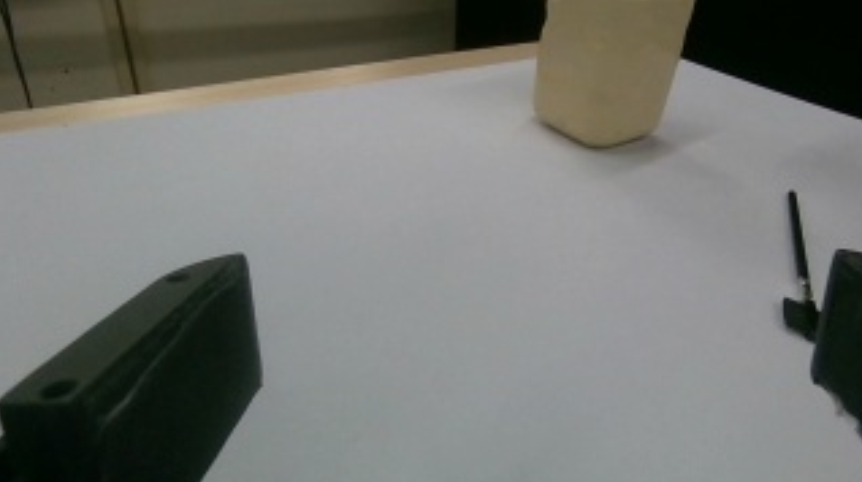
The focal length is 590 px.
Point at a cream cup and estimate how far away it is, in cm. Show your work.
Position in the image: (611, 58)
Opposite edges: (540, 42), (672, 75)
Apparent size = √((672 − 540)² + (75 − 42)²) = 136 px
True size ≈ 9.8 cm
Distance from the camera = focal length × true size / apparent size = 590 × 9.8 / 136 = 42.5 cm
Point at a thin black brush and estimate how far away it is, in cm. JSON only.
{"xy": [798, 236], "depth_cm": 34.7}
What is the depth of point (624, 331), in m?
0.266
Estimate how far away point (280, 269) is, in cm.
27.6
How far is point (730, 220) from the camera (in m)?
0.364
